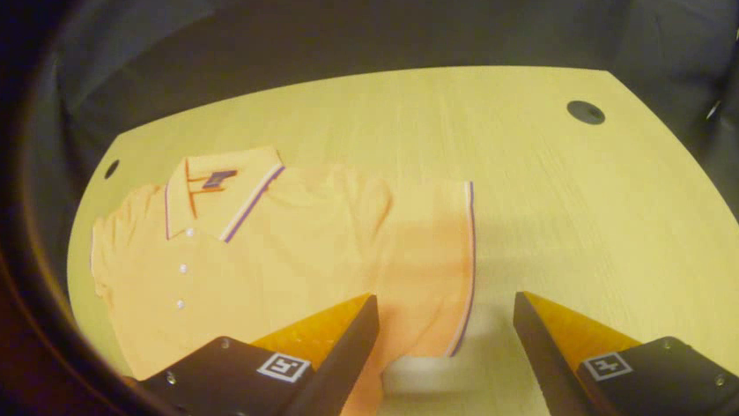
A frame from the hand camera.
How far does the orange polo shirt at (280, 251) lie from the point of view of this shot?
21.6 cm
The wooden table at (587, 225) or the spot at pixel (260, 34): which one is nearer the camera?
the wooden table at (587, 225)
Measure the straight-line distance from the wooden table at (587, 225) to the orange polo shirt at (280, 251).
23.9 cm
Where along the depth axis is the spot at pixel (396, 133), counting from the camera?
28.2 cm
